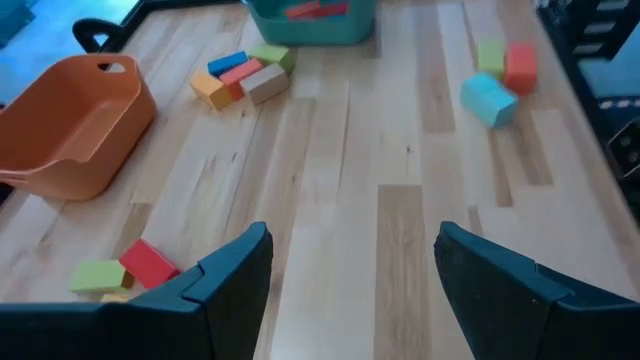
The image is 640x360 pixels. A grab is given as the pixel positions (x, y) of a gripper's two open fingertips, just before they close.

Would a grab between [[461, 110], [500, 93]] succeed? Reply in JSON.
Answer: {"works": true}

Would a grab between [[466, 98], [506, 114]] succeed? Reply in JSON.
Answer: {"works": false, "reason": "too_narrow"}

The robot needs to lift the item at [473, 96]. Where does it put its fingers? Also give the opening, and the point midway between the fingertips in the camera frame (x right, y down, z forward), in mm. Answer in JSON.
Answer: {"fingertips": [[452, 94], [517, 123]], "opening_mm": 84, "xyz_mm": [196, -91, 394]}

